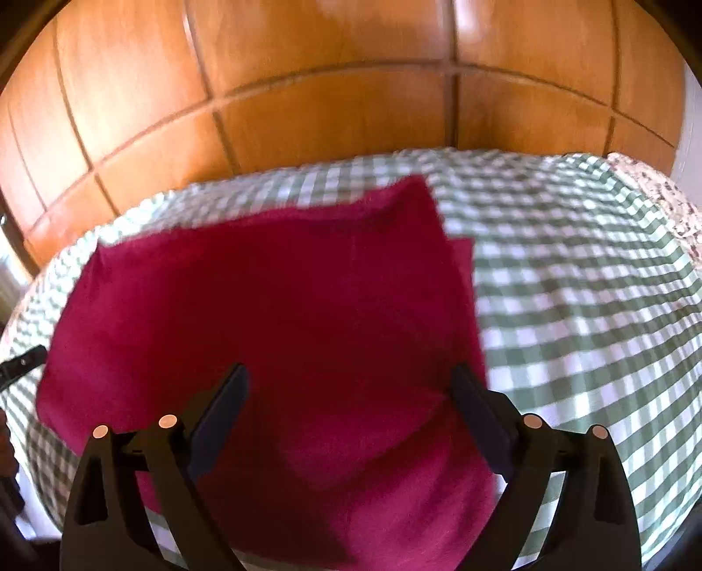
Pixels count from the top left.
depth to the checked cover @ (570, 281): 17.3 centimeters
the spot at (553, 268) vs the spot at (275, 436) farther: the spot at (553, 268)
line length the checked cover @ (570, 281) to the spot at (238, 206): 35.5 centimeters
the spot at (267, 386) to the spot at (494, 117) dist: 48.9 centimeters
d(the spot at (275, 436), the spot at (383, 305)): 9.1 centimeters
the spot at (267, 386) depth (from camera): 12.9 centimeters
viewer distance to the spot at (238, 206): 29.2 centimeters
